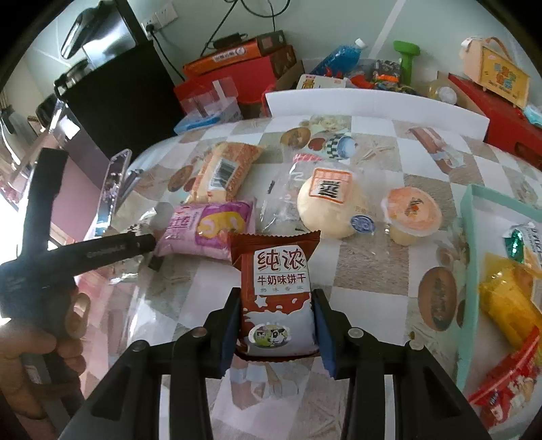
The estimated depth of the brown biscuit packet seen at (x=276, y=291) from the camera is 0.106 m.
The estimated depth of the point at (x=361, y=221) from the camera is 0.138 m.
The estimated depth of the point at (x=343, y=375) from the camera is 0.062 m.
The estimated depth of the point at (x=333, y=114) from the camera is 0.284 m.
